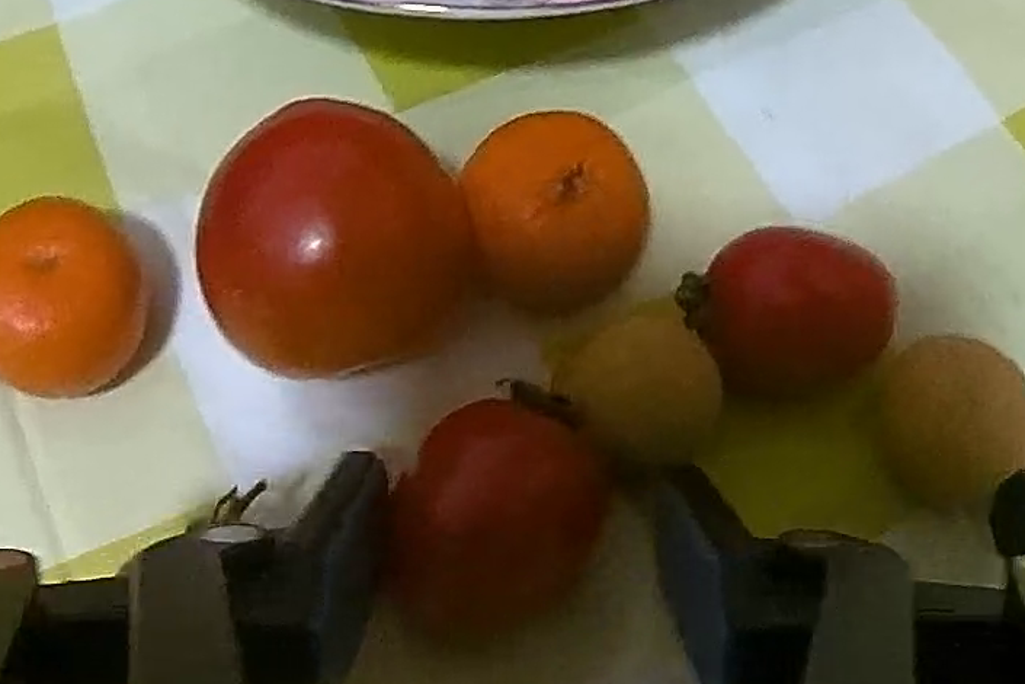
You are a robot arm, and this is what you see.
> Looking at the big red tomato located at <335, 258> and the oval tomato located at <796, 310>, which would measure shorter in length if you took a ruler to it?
The oval tomato
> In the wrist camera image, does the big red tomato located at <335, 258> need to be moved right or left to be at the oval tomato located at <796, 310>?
Right
